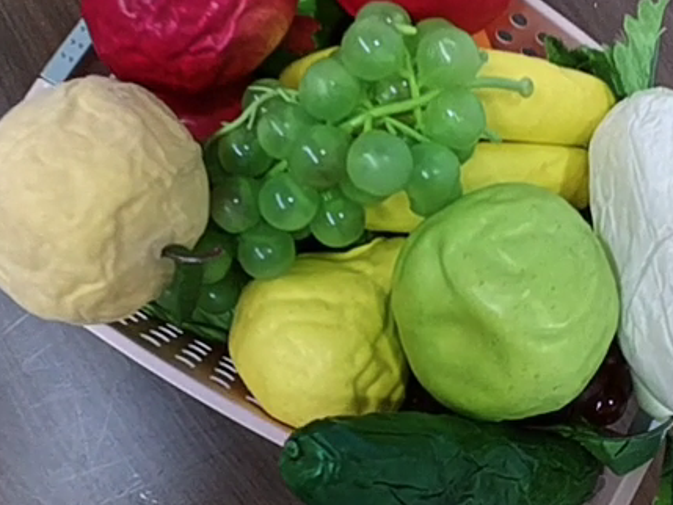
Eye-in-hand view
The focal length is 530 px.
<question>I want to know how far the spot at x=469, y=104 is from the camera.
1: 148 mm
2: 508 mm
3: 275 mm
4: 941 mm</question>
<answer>1</answer>
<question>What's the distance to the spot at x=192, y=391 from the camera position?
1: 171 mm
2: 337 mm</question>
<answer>1</answer>
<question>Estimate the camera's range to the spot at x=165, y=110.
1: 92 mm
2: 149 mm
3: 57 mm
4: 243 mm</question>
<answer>2</answer>
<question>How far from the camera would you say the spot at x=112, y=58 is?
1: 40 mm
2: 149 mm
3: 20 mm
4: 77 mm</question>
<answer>2</answer>
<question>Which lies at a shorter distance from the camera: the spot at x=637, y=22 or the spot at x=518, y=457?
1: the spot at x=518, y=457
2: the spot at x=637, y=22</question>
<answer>1</answer>
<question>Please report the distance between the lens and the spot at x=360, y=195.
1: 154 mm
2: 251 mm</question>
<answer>1</answer>
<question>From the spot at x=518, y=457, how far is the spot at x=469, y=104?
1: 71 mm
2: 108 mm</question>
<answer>2</answer>
